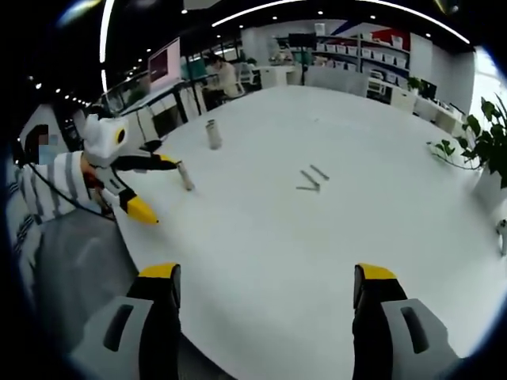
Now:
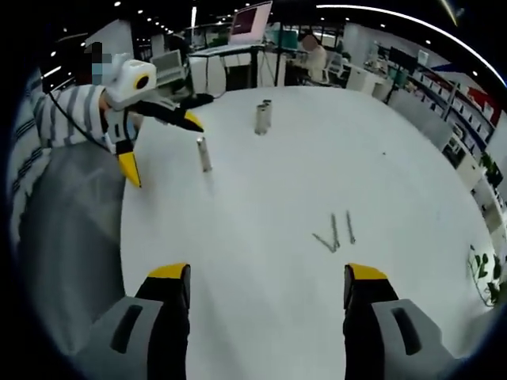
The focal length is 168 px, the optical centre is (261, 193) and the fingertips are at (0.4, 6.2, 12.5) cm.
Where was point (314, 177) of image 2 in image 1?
[274, 156]
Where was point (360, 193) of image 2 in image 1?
[313, 150]
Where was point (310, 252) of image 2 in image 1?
[298, 201]
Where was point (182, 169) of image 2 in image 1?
[170, 198]
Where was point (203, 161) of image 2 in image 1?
[185, 182]
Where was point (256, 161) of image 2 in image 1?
[225, 166]
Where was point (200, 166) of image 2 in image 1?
[183, 188]
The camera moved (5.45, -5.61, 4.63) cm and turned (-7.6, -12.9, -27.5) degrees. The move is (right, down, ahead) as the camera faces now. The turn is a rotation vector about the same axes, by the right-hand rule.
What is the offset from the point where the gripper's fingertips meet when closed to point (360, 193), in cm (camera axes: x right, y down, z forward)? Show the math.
Match in image 1: (313, 150)
Lens distortion: large, but it mostly cancels out here
With the camera's turn undone = (313, 150) rotated by (7.6, 12.9, 27.5) degrees = (383, 163)
Shift in y = 163 - 193 = -30 px
Pixels from centre = 163 - 193 = -30 px
Depth = (focal length · move down - pixels from centre · move ahead) / shift = (168 · (-5.61) - (-30) · 4.63) / (-30) = (-942.48 - (-138.9)) / (-30) = -803.58 / (-30) = 26.8 cm
Right of the camera ≈ 17.8 cm
Down from the camera ≈ 0.1 cm
Offset = (right, down, depth) - fingertips = (17.8, 0.1, 26.8) - (0.4, 6.2, 12.5) = (17.4, -6.1, 14.3) cm
Between the fingers? no
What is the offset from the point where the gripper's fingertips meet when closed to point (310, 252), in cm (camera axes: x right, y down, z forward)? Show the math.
Match in image 1: (298, 201)
Lens distortion: too large to triangulate
Depth by eye ≈ 19.6 cm
Right of the camera ≈ 6.1 cm
Down from the camera ≈ 7.5 cm
Offset = (right, down, depth) - fingertips = (6.1, 7.5, 19.6) - (0.4, 6.2, 12.5) = (5.7, 1.3, 7.1) cm
Between the fingers? no
